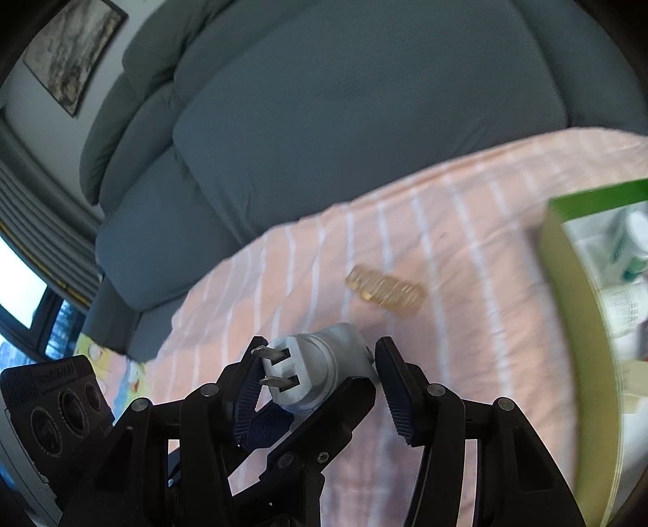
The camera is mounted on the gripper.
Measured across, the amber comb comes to 3.5 cm.
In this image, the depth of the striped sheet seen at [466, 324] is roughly 19.7 cm.
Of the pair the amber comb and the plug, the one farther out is the amber comb.
